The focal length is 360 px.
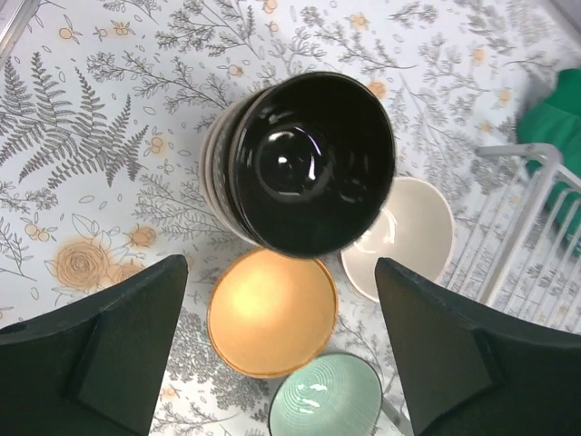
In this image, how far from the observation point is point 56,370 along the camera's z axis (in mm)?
66

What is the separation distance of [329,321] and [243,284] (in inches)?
3.38

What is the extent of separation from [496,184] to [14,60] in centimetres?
48.6

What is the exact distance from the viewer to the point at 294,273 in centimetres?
32.7

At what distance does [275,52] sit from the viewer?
0.33 meters

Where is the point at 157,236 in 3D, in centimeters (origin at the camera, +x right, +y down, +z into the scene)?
(-11.3, 1.4, 31.9)

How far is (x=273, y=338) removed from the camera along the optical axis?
0.33m

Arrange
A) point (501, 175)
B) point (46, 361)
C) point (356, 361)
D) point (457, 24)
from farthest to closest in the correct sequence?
point (501, 175)
point (457, 24)
point (356, 361)
point (46, 361)

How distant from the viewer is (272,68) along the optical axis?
1.072 feet

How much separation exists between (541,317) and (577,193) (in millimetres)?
178

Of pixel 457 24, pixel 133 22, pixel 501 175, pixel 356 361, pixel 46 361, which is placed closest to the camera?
pixel 46 361

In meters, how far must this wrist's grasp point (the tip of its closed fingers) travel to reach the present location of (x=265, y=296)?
0.20

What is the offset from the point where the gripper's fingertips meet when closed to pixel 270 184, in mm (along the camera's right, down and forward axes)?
(-9, -45, 119)

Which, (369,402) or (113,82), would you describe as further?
(369,402)

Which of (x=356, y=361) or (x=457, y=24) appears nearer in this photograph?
(x=356, y=361)

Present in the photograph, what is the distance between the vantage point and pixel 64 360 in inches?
2.68

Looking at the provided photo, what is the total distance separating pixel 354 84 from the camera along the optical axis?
20.6cm

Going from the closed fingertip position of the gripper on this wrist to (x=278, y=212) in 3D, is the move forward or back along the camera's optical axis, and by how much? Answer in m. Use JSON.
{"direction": "forward", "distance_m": 0.105}

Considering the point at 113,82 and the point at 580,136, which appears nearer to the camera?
the point at 113,82

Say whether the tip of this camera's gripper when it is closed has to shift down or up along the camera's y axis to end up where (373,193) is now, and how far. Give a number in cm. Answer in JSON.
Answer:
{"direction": "up", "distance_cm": 3.7}

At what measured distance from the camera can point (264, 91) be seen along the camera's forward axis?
208 mm

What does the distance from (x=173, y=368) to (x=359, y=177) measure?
0.820ft

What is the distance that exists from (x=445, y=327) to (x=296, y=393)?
0.29m

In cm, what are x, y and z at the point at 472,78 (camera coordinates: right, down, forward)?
(20.7, -15.6, 38.7)

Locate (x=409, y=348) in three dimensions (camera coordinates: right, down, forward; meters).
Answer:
(0.039, 0.040, 0.110)

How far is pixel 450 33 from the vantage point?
0.37 m

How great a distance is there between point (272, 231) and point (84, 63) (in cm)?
21.2
